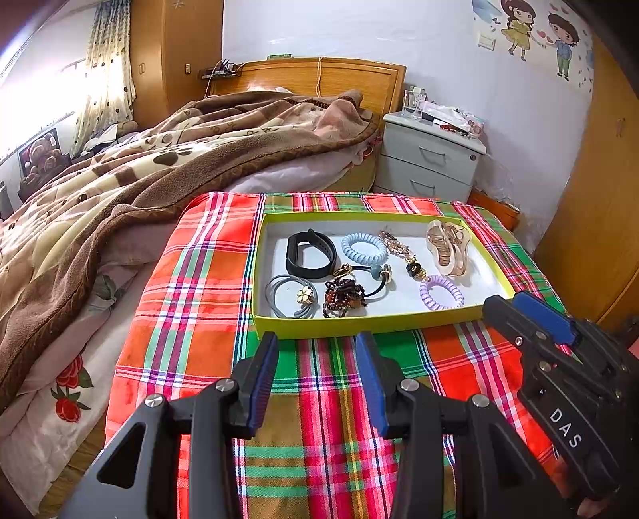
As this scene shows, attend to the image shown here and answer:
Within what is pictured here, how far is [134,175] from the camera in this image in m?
0.542

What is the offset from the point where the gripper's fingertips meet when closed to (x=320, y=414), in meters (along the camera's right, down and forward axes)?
(0.004, 0.069, 0.030)

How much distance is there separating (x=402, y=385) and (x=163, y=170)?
24.98 inches

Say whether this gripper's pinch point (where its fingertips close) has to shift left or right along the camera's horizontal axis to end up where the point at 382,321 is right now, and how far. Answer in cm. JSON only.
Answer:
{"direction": "right", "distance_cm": 5.4}

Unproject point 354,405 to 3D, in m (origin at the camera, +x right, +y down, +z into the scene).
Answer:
(0.029, 0.100, 0.167)

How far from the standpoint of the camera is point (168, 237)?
386mm

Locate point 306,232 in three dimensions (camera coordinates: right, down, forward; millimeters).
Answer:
(-11, -48, 281)

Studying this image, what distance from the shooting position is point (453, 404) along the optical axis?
2.69 inches

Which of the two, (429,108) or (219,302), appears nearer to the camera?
(219,302)

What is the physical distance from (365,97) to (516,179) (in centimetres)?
89.6

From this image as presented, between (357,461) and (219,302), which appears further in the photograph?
(219,302)

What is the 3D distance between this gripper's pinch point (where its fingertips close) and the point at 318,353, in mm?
74

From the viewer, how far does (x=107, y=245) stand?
0.959 feet

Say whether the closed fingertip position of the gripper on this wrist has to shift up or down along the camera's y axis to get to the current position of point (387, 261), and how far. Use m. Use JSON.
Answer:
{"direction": "up", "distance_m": 0.050}

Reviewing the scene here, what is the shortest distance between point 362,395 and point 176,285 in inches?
8.36

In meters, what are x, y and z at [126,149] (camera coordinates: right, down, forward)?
(-0.800, -0.527, 0.700)

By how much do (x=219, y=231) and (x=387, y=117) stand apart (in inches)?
31.40

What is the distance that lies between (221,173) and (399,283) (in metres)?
0.420

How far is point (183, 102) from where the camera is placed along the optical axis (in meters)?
1.297

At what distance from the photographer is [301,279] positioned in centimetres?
25.0

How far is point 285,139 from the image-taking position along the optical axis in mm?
573

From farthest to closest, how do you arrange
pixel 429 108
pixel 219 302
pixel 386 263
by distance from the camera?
pixel 429 108, pixel 386 263, pixel 219 302

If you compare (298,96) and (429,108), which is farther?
(298,96)

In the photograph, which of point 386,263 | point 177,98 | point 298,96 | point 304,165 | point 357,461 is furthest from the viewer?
point 177,98

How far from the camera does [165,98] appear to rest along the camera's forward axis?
1171mm

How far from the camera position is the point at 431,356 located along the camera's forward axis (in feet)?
0.646

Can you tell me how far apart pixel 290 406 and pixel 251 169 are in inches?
18.73
